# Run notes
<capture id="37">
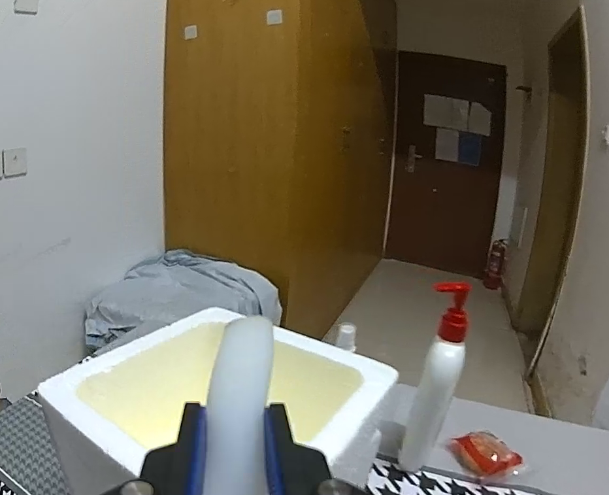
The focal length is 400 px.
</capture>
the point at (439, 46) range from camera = 3321 mm
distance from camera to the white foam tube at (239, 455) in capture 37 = 105 mm
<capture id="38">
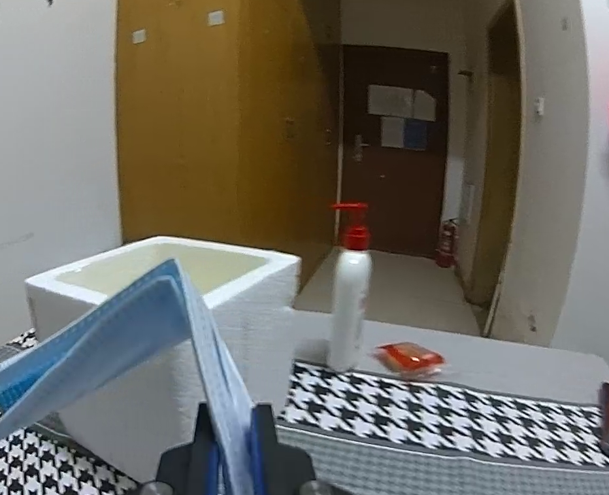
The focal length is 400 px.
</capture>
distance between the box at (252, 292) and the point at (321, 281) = 2807 mm
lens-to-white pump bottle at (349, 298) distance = 446 mm
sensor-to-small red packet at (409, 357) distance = 472 mm
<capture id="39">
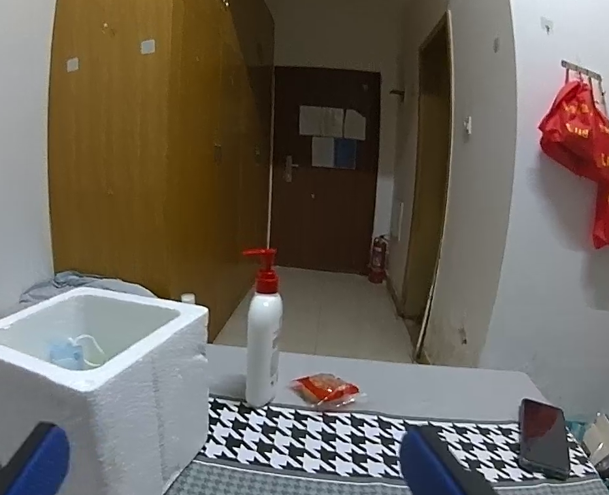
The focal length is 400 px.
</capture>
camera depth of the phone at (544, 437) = 424 mm
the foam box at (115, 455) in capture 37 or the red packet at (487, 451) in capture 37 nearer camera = the foam box
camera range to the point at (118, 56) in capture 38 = 1495 mm
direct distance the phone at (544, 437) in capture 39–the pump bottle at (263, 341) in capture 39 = 405 mm
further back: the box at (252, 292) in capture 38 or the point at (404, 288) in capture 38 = the point at (404, 288) in capture 38
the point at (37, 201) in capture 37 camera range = 1030 mm
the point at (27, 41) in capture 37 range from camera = 875 mm
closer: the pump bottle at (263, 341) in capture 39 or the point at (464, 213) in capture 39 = the pump bottle at (263, 341) in capture 39
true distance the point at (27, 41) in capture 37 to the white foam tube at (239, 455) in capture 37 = 1303 mm
